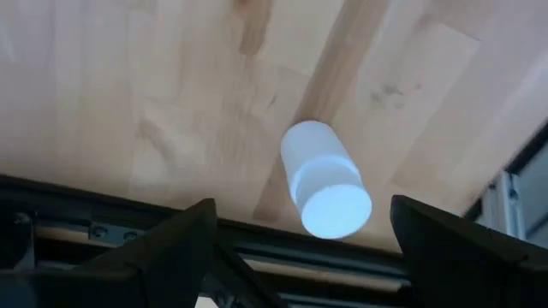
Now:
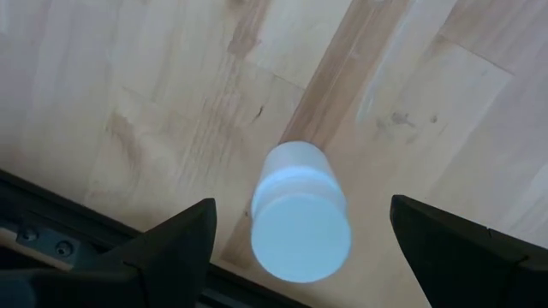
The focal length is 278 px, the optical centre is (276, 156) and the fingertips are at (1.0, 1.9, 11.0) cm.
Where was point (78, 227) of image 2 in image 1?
[136, 219]
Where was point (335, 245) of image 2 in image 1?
[360, 210]
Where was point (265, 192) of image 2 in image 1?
[301, 184]
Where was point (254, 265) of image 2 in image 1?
[281, 218]
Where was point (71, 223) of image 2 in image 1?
[129, 217]
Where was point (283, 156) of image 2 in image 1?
[303, 141]
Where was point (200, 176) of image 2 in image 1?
[228, 161]
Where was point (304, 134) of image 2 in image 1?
[312, 114]
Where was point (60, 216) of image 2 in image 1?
[118, 214]
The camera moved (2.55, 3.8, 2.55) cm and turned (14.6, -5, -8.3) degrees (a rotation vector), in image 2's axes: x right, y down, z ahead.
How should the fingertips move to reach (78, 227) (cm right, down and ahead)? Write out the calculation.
In image 1: (136, 219)
Lens distortion: small
Without the rotation = (136, 219) rotated by (-14.6, 5, 8.3) degrees = (142, 274)
Parallax in x = 142 - 78 = 64 px
Pixels from centre = 142 - 276 = -134 px
Depth = (focal length * move right - pixels from centre * move ahead) / parallax = (278 * 2.55 - (-134) * 2.55) / 64 = (708.9 - (-341.7)) / 64 = 1050.6 / 64 = 16.4 cm
Right of the camera = (x - centre x) * depth / focal length = (78 - 276) * 16.4 / 278 = -11.7 cm
Down from the camera = (y - centre y) * depth / focal length = (227 - 156) * 16.4 / 278 = 4.2 cm
Offset = (right, down, depth) - fingertips = (-11.7, 4.2, 16.4) - (1.0, 1.9, 11.0) = (-12.7, 2.3, 5.4) cm
Would the fingertips close on that exact spot? no
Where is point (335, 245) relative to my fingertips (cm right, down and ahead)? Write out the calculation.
In image 1: (360, 210)
Lens distortion: small
Without the rotation = (360, 210) rotated by (-14.6, 5, 8.3) degrees = (381, 308)
Parallax in y = 308 - 245 = 63 px
Pixels from centre = 308 - 156 = 152 px
Depth = (focal length * move down - pixels from centre * move ahead) / parallax = (278 * 3.8 - 152 * 2.55) / 63 = (1056.4 - 387.6) / 63 = 668.8 / 63 = 10.6 cm
Right of the camera = (x - centre x) * depth / focal length = (335 - 276) * 10.6 / 278 = 2.2 cm
Down from the camera = (y - centre y) * depth / focal length = (245 - 156) * 10.6 / 278 = 3.4 cm
Offset = (right, down, depth) - fingertips = (2.2, 3.4, 10.6) - (1.0, 1.9, 11.0) = (1.2, 1.5, -0.4) cm
Would the fingertips close on that exact spot? maybe
